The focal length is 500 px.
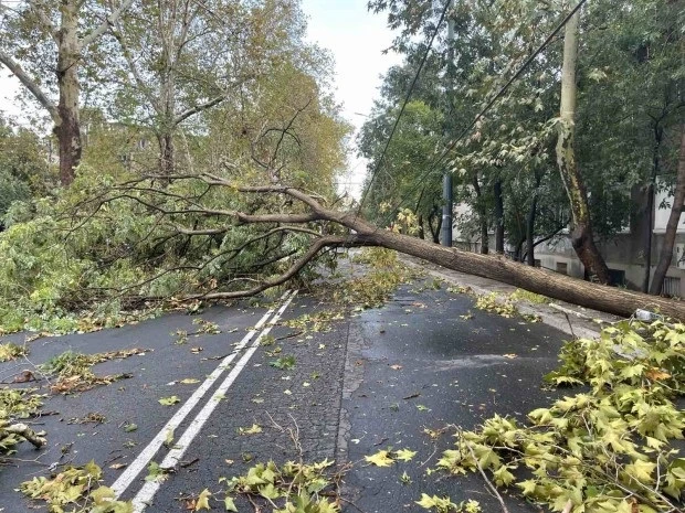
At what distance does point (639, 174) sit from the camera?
9102 millimetres

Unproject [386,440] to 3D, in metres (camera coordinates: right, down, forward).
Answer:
(0.33, 1.38, 3.72)

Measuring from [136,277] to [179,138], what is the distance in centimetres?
1554

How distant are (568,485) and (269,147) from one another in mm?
20908

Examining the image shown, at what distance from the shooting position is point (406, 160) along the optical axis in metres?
19.5

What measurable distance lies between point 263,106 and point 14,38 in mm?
10462

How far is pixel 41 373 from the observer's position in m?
5.87

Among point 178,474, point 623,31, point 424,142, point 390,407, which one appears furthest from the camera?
point 424,142

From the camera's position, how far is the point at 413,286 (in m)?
13.3

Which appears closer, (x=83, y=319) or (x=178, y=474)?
(x=178, y=474)

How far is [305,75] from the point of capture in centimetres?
2709

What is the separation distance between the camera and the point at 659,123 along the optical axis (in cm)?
885

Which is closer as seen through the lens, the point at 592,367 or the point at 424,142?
the point at 592,367

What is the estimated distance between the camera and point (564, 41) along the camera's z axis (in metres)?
9.89

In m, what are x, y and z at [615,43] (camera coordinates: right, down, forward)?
(5.04, -3.93, 9.15)

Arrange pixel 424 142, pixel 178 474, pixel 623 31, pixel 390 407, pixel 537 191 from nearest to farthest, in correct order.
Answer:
1. pixel 178 474
2. pixel 390 407
3. pixel 623 31
4. pixel 537 191
5. pixel 424 142

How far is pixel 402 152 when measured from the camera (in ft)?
64.2

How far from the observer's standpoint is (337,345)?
673 centimetres

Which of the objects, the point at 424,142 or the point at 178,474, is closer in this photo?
the point at 178,474

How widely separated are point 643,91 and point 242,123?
16.5 metres

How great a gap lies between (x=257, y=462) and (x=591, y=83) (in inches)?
393

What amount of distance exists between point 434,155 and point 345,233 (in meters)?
7.28

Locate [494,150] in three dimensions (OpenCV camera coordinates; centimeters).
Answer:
(344, -240, 1123)
